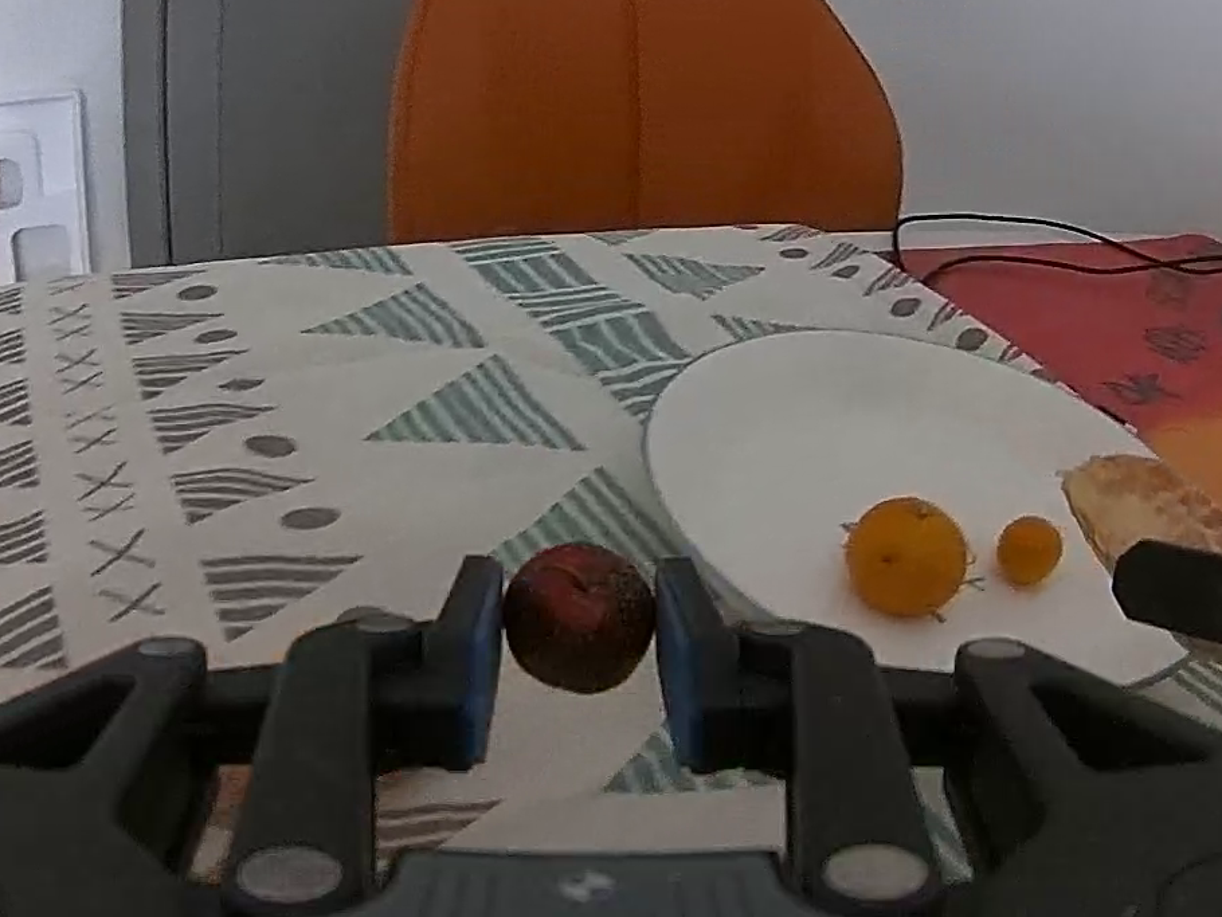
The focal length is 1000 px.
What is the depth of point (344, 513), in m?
0.32
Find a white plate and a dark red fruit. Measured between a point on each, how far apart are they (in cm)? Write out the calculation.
White plate: at (864, 415), depth ≈ 38.4 cm
Dark red fruit: at (580, 618), depth ≈ 13.2 cm
Gap in the image plane ≈ 11.0 cm
Depth gap = 38.4 − 13.2 = 25.2 cm
Straight-line distance = √(gap in the image plane² + depth gap²) = √(11.0² + 25.2²) = 27.5 cm
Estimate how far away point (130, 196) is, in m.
1.55
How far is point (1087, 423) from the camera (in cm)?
36.5
